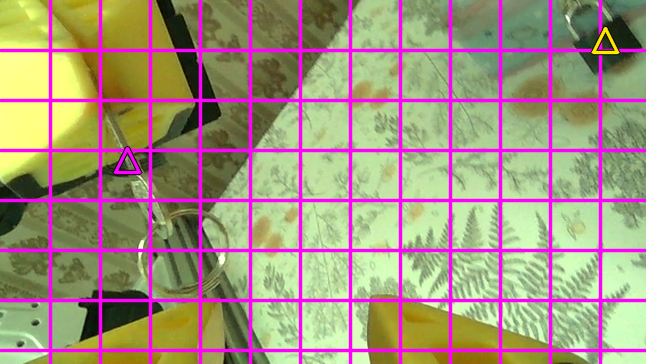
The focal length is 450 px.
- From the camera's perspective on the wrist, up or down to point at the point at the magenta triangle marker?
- Up.
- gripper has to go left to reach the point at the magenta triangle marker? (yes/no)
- Yes.
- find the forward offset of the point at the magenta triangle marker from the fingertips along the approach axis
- 0.9 inches.
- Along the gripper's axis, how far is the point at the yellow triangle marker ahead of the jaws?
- 9.2 inches.
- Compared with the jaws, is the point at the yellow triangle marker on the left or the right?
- Right.
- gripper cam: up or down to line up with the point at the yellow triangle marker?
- Up.
